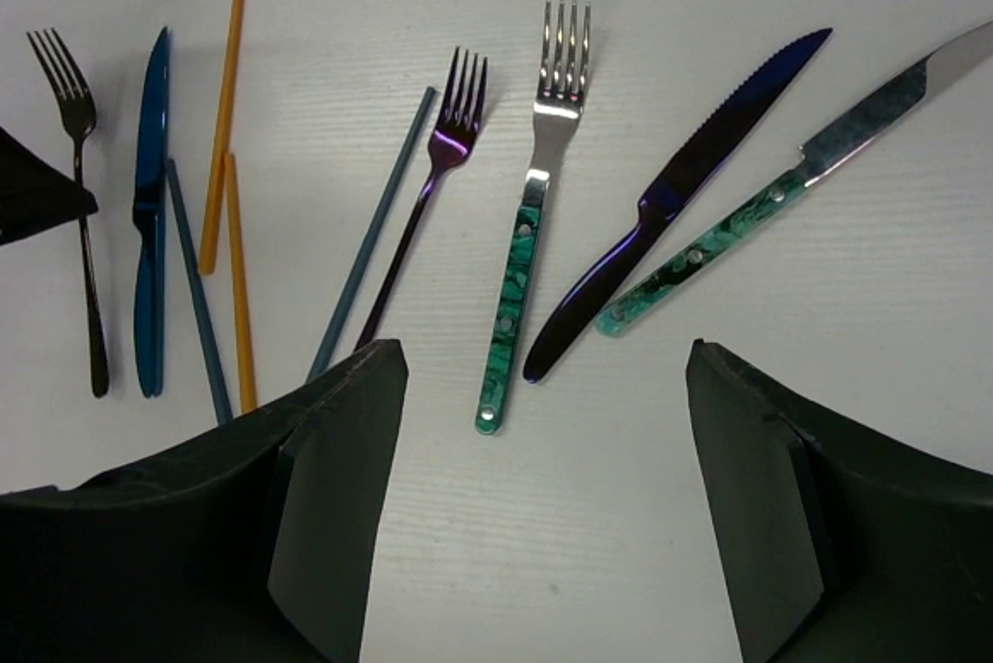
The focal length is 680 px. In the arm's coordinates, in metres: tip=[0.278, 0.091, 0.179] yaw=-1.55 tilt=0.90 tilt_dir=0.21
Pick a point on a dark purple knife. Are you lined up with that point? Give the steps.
Dark purple knife: pixel (728, 125)
Spot straight below the gripper: (635, 313)
Error right in the picture ≈ 0.044 m
Error up in the picture ≈ 0.087 m
Picture right, in the arm's axes = (cos(yaw), sin(yaw)) = (cos(-1.55), sin(-1.55)) = (0.021, -1.000)
Picture up, in the arm's axes = (-sin(yaw), cos(yaw)) = (1.000, 0.021)
Move = error right × picture right + error up × picture up = 0.044 × (0.021, -1.000) + 0.087 × (1.000, 0.021) = (0.088, -0.042) m
New position = tip + move = (0.278, 0.091) + (0.088, -0.042) = (0.366, 0.049) m
Distance to move = √(0.088² + (-0.042)²) = 0.098 m
Lined up (within 0.02 m)? 0.098 ≥ 0.02, so no
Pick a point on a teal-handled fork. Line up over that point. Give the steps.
Teal-handled fork: pixel (565, 65)
Spot straight below the gripper: (635, 313)
Error right in the picture ≈ -0.033 m
Error up in the picture ≈ 0.122 m
Picture right, in the arm's axes = (cos(yaw), sin(yaw)) = (cos(-1.55), sin(-1.55)) = (0.021, -1.000)
Picture up, in the arm's axes = (-sin(yaw), cos(yaw)) = (1.000, 0.021)
Move = error right × picture right + error up × picture up = -0.033 × (0.021, -1.000) + 0.122 × (1.000, 0.021) = (0.121, 0.036) m
New position = tip + move = (0.278, 0.091) + (0.121, 0.036) = (0.399, 0.127) m
Distance to move = √(0.121² + 0.036²) = 0.126 m
Lined up already (within 0.02 m)? 0.126 ≥ 0.02, so no
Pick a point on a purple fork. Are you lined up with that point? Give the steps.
Purple fork: pixel (457, 125)
Spot straight below the gripper: (635, 313)
Error right in the picture ≈ -0.089 m
Error up in the picture ≈ 0.095 m
Picture right, in the arm's axes = (cos(yaw), sin(yaw)) = (cos(-1.55), sin(-1.55)) = (0.021, -1.000)
Picture up, in the arm's axes = (-sin(yaw), cos(yaw)) = (1.000, 0.021)
Move = error right × picture right + error up × picture up = -0.089 × (0.021, -1.000) + 0.095 × (1.000, 0.021) = (0.093, 0.091) m
New position = tip + move = (0.278, 0.091) + (0.093, 0.091) = (0.371, 0.182) m
Distance to move = √(0.093² + 0.091²) = 0.130 m
Lined up (within 0.02 m)? 0.130 ≥ 0.02, so no
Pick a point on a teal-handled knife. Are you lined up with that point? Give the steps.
Teal-handled knife: pixel (945, 65)
Spot straight below the gripper: (635, 313)
Error right in the picture ≈ 0.136 m
Error up in the picture ≈ 0.109 m
Picture right, in the arm's axes = (cos(yaw), sin(yaw)) = (cos(-1.55), sin(-1.55)) = (0.021, -1.000)
Picture up, in the arm's axes = (-sin(yaw), cos(yaw)) = (1.000, 0.021)
Move = error right × picture right + error up × picture up = 0.136 × (0.021, -1.000) + 0.109 × (1.000, 0.021) = (0.112, -0.134) m
New position = tip + move = (0.278, 0.091) + (0.112, -0.134) = (0.390, -0.043) m
Distance to move = √(0.112² + (-0.134)²) = 0.175 m
Lined up (within 0.02 m)? 0.175 ≥ 0.02, so no
